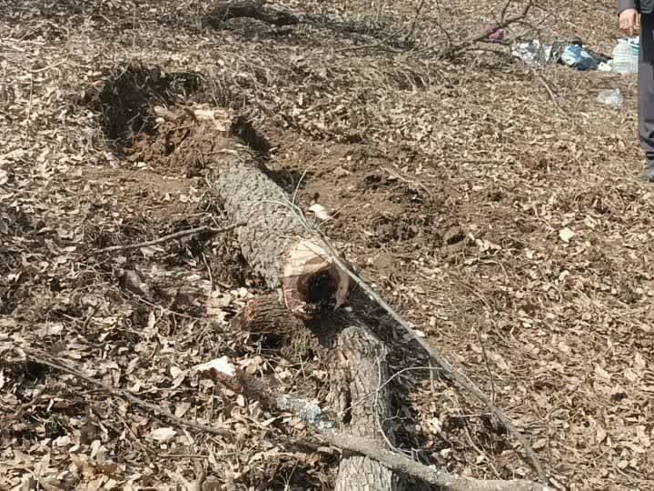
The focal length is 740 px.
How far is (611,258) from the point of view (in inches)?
171

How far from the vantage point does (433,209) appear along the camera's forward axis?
4.73 metres

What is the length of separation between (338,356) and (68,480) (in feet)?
4.02

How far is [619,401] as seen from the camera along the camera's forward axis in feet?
11.2

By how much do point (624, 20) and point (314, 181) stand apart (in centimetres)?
229

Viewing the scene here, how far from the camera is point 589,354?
3679 millimetres

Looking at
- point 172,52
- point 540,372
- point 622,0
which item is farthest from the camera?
point 172,52

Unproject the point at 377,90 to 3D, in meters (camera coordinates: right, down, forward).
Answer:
(0.43, -1.33, 6.30)

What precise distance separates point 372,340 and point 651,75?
9.98 ft

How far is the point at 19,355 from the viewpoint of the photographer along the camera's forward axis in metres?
2.97

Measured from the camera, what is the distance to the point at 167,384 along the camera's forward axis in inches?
122

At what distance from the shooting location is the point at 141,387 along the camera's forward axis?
120 inches

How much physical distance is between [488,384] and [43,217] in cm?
240

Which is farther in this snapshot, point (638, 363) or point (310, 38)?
point (310, 38)

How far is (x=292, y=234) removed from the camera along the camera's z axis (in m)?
3.68

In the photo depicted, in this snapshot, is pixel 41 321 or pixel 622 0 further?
pixel 622 0

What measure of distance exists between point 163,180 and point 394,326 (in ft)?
5.82

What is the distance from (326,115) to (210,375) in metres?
3.08

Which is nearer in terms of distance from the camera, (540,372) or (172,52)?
(540,372)

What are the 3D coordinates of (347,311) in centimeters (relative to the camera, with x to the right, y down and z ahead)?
(10, 32, 359)

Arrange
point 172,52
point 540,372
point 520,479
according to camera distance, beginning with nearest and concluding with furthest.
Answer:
1. point 520,479
2. point 540,372
3. point 172,52

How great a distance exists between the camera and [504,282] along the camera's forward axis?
4.14 metres

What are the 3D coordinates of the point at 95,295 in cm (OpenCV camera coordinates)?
(-107, 23, 343)
